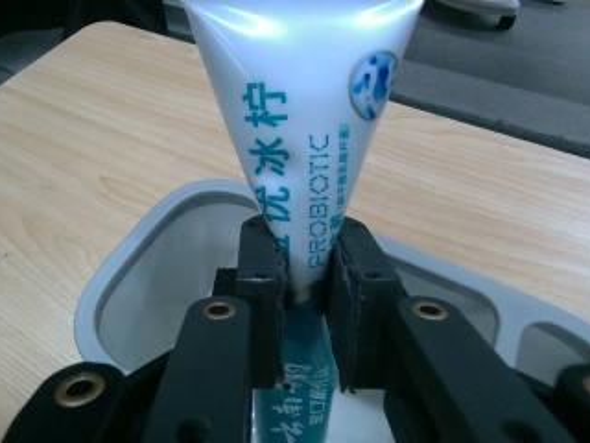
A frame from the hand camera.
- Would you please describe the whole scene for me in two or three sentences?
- A black gripper is squeezing a white and teal tube printed with Chinese characters and the word "PROBIOTIC". Behind and below it is a grey tray with compartments, resting on a light wood-grain tabletop. A grey floor can be seen beyond the edge of the table.
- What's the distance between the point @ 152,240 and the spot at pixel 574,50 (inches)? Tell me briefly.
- Roughly 69.5 inches.
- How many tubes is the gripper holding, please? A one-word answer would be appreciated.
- One
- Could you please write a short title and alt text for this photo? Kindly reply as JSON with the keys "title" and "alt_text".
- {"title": "Gripper Holding a Probiotic Tube", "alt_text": "A black gripper holds a white and teal tube marked PROBIOTIC above a grey tray on a light wood-grain table."}
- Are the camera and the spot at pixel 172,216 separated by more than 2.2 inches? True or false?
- True.
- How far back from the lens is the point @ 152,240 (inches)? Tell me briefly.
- The depth is 5.3 inches.
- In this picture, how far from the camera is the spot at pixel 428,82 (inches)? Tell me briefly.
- 52.1 inches from the camera.
